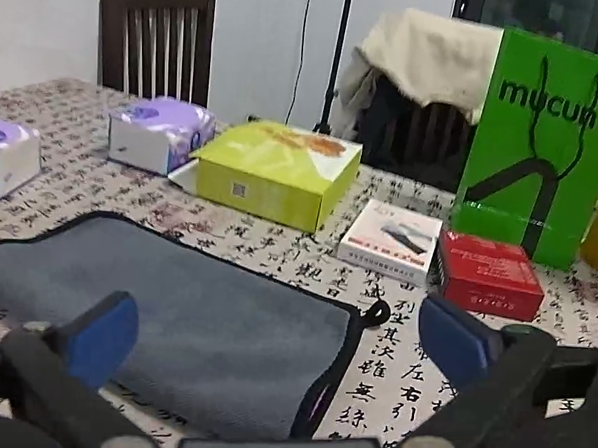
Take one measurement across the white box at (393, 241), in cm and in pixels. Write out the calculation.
Real size ≈ 9.9 cm
Endpoints: (350, 228), (434, 254)
Size in pixels = √((434 − 350)² + (254 − 228)²) = 88 px
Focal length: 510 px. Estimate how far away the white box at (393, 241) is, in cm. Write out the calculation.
Distance from the camera = focal length × real size / size in pixels = 510 × 9.9 / 88 = 57.4 cm
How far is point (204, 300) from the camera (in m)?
0.408
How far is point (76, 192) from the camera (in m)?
0.584
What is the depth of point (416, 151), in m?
1.504
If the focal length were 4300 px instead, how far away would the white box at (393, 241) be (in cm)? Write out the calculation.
Distance from the camera = focal length × real size / size in pixels = 4300 × 9.9 / 88 = 483.8 cm
